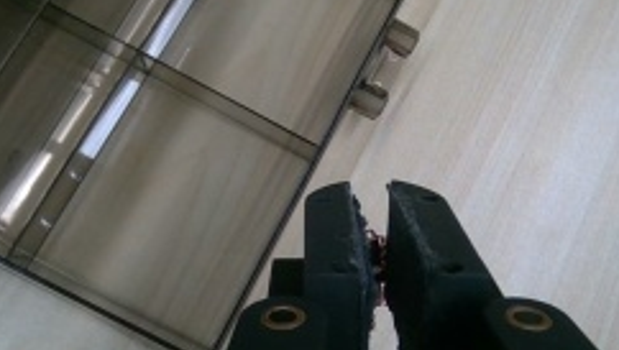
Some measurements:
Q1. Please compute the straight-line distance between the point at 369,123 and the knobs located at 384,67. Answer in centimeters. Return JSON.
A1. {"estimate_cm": 2.2}

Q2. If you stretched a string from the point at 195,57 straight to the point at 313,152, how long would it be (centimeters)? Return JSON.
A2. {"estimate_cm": 5.4}

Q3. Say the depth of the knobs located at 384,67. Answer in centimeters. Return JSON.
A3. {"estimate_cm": 20.3}

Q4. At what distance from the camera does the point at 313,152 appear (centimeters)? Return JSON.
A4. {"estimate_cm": 19.5}

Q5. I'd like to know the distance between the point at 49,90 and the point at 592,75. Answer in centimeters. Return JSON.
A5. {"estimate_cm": 19.8}

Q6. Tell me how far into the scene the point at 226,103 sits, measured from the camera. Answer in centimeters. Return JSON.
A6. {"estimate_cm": 19.6}

